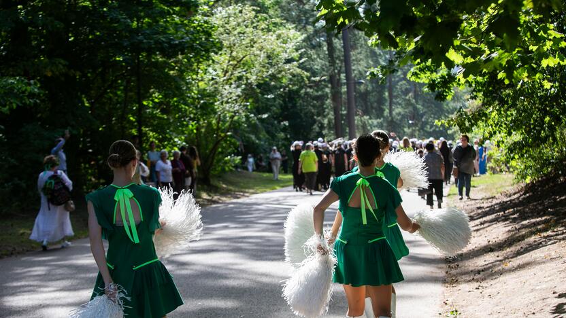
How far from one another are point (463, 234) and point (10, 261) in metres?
8.43

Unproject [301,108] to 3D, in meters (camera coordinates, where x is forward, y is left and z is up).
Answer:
(56.69, -1.45, 3.94)

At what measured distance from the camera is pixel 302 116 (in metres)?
56.7

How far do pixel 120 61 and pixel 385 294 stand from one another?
646 inches

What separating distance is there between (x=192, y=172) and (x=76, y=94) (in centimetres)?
426

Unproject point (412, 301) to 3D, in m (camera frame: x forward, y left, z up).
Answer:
(7.69, -1.37, -1.50)

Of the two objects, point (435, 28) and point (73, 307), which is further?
point (73, 307)

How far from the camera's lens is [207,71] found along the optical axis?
1077 inches

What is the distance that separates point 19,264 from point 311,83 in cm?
4468

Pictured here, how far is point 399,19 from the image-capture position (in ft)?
13.9

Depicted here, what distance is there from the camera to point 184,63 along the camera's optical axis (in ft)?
74.4

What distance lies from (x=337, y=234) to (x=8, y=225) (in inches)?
499

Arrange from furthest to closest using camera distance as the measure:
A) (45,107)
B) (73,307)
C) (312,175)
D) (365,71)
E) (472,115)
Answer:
(365,71)
(312,175)
(45,107)
(472,115)
(73,307)

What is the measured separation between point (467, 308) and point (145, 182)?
503 inches

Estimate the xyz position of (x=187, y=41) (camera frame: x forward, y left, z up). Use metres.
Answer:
(19.33, 2.53, 3.13)

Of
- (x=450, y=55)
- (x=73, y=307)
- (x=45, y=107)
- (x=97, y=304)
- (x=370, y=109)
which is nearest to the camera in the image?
(x=97, y=304)

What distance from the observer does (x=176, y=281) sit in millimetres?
9188

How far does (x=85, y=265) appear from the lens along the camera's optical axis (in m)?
10.9

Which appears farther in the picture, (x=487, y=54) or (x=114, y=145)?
(x=487, y=54)

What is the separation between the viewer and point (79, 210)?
19609 mm

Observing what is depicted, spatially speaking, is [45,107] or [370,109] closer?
[45,107]

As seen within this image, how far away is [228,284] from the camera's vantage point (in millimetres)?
8852

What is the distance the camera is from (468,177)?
19.6 meters
